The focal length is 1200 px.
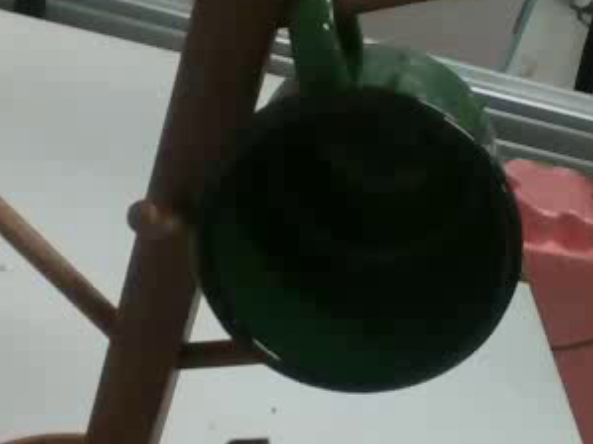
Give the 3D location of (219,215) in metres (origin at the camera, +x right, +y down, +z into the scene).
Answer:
(-0.022, -0.002, 0.340)

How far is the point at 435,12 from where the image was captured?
4.449 ft

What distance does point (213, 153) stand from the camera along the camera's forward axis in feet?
1.146

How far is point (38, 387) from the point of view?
581 millimetres

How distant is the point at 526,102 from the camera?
116.8cm

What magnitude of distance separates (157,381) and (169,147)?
0.091 meters

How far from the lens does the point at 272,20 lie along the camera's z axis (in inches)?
12.83

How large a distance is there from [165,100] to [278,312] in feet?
1.684

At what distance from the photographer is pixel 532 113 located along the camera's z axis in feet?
3.854

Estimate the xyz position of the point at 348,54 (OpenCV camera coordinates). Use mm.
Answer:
(14, -46, 331)

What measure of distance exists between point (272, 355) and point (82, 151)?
1.495 feet

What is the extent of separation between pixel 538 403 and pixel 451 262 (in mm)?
321

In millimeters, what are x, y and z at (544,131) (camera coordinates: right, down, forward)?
(246, -90, 1187)

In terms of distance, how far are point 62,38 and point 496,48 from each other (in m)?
0.635

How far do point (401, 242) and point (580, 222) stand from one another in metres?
1.006

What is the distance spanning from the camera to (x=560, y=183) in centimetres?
141.1

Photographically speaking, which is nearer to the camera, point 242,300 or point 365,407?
point 242,300

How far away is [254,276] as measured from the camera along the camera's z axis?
0.368m

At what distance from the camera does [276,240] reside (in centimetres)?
39.3
